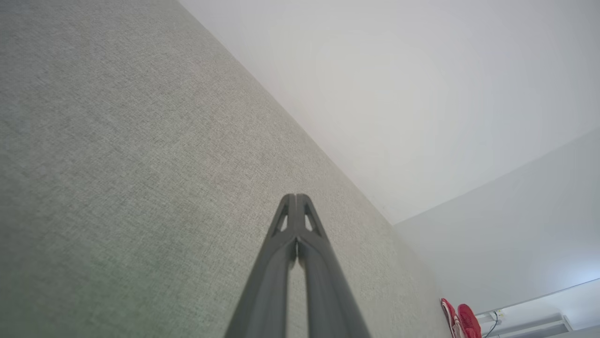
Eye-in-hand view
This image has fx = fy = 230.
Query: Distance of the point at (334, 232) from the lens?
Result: About 27.6 cm.
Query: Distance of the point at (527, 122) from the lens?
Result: About 57.4 cm.
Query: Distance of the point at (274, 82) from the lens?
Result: About 59.2 cm.
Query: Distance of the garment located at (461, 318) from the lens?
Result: About 47.7 cm.
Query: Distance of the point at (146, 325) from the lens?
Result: About 12.2 cm.
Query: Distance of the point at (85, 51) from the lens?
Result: About 17.5 cm.
